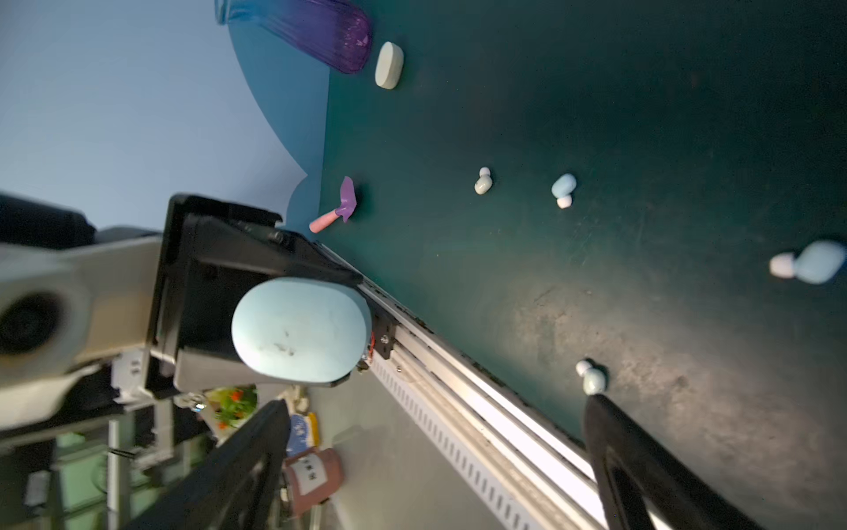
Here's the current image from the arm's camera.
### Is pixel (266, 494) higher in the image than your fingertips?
No

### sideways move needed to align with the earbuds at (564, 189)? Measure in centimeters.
Right: 11.6cm

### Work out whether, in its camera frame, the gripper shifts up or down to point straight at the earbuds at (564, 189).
Up

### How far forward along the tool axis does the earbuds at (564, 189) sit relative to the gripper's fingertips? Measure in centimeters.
About 19.3cm

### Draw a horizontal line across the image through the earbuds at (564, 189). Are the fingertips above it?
No

